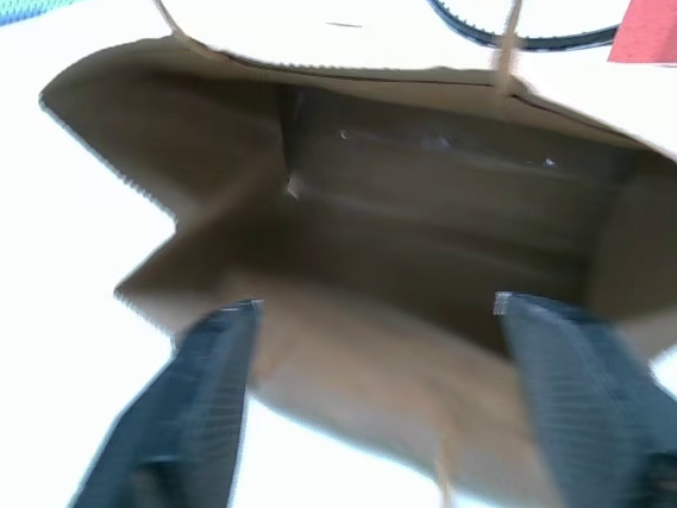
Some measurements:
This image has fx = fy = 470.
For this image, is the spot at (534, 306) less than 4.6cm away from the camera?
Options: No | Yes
No

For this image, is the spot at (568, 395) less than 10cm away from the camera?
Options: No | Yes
Yes

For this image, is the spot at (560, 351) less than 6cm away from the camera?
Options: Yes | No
No

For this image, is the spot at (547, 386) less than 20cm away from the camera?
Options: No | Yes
Yes

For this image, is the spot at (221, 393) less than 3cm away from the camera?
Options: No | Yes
No

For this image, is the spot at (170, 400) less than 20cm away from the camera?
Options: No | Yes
Yes

